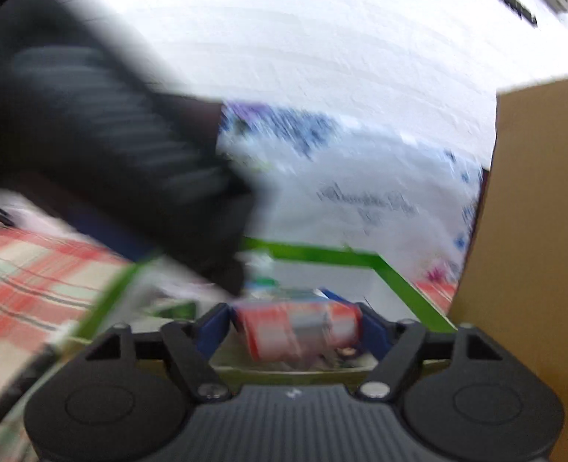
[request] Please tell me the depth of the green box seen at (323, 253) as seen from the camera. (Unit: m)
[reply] 0.329
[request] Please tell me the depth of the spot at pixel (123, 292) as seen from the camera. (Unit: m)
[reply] 0.189
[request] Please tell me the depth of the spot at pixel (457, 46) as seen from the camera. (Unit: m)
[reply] 0.378
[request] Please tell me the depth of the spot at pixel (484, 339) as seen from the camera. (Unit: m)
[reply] 0.068
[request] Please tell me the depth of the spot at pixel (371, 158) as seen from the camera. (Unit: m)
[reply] 0.401
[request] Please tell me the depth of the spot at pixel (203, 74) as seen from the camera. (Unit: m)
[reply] 0.368
